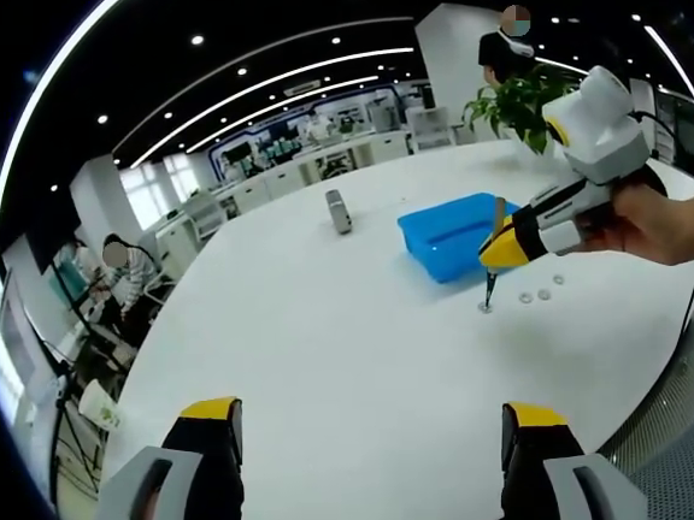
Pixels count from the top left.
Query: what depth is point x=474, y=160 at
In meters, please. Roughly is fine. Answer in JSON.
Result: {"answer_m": 0.76}
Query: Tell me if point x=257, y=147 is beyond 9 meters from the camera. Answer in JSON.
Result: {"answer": false}
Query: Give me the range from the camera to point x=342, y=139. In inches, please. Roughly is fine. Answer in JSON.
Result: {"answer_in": 172}
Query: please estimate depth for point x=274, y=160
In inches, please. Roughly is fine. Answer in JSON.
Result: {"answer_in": 199}
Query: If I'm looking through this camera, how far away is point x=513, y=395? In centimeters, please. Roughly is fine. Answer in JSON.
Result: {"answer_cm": 15}
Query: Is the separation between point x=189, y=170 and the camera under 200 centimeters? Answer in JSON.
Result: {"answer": false}
